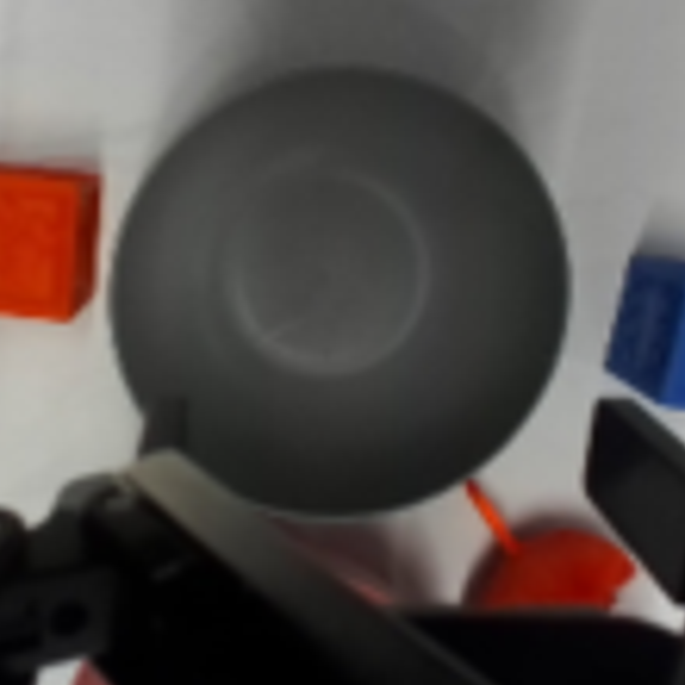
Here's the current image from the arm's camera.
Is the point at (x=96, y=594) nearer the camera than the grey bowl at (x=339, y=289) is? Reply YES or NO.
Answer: YES.
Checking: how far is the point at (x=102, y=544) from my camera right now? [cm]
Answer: 10.2 centimetres.
